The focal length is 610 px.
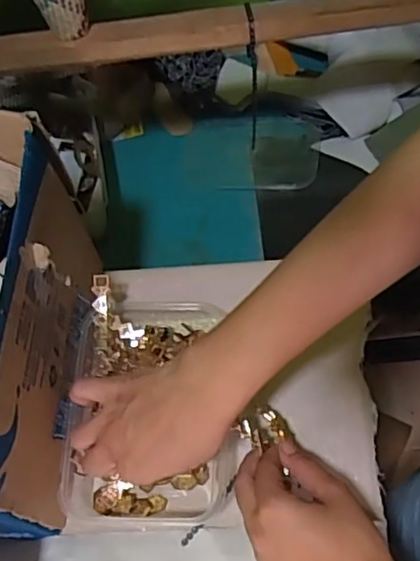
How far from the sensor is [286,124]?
81.4 cm

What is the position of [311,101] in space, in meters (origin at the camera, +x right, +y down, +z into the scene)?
(0.131, -0.227, 0.801)

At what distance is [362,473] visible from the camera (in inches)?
17.98

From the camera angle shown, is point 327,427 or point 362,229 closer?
point 362,229

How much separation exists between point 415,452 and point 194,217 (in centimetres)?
70.8

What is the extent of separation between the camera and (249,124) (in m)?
0.82

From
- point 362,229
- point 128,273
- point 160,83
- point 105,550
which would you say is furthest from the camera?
point 160,83

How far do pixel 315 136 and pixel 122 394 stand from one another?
519 millimetres

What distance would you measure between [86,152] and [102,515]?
18.29 inches

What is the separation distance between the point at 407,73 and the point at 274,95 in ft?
0.55

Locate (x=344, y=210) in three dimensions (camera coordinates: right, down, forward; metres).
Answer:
(0.078, -0.039, 0.354)

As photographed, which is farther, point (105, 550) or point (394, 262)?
point (105, 550)

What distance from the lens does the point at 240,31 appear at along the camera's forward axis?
0.56 meters

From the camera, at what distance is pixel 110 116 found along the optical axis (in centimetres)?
84.3

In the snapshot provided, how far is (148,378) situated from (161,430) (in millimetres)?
35

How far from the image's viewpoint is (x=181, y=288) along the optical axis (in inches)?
21.25

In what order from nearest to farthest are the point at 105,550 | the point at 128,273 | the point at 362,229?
the point at 362,229 < the point at 105,550 < the point at 128,273

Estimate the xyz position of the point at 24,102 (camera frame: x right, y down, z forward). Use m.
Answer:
(-0.231, -0.220, 0.778)

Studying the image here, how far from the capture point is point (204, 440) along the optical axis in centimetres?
36.7

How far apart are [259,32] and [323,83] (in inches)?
11.04

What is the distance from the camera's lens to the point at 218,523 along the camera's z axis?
1.442ft

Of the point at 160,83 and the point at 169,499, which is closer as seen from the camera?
the point at 169,499

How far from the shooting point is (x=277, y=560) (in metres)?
0.36
